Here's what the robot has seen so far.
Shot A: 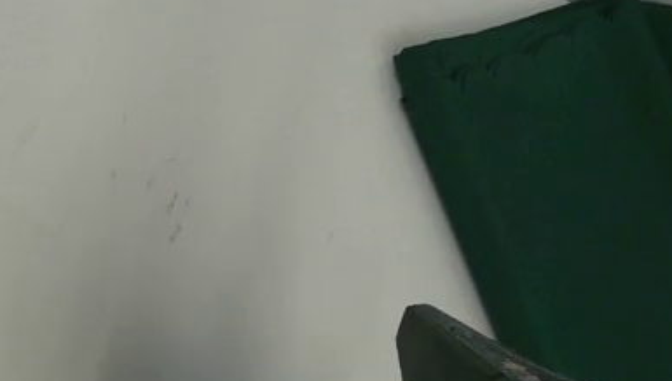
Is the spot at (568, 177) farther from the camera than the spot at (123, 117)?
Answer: Yes.
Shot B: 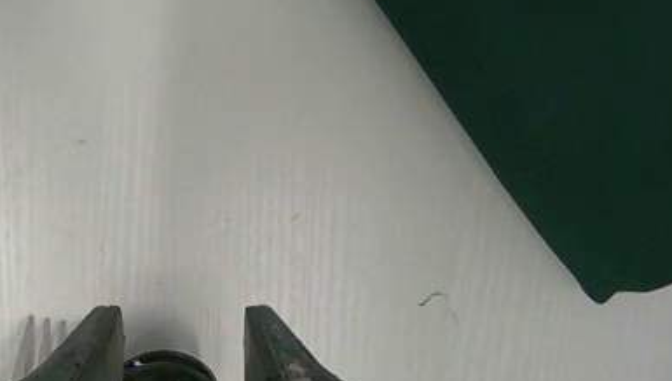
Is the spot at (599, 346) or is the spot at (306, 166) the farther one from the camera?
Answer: The spot at (599, 346).
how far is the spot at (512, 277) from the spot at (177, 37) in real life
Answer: 15.2 cm.
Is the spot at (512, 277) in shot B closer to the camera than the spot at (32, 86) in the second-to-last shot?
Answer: Yes.
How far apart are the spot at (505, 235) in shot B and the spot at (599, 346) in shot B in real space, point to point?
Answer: 6.3 cm.
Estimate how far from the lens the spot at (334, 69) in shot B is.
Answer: 26.4 cm.
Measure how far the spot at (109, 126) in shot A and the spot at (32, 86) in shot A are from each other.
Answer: 4.3 cm.
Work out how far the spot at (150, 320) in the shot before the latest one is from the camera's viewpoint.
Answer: 36.0 cm.
